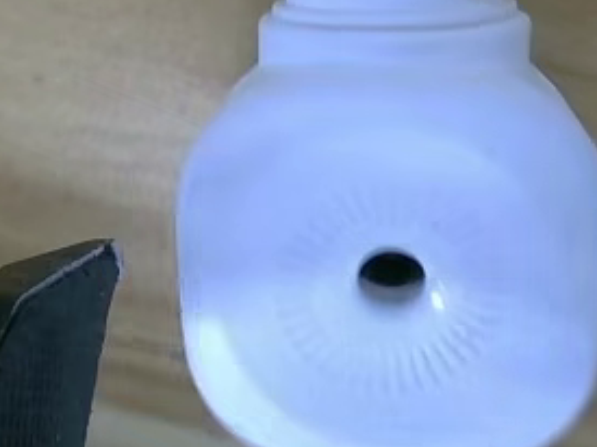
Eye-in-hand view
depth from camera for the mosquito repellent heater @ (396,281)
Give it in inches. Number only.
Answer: 4.4
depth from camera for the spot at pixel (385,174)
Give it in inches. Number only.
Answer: 4.2
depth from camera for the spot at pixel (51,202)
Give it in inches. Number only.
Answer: 6.2
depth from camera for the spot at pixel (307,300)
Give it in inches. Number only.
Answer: 4.4
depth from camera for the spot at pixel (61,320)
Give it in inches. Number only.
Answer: 3.5
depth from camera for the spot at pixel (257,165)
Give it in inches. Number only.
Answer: 4.1
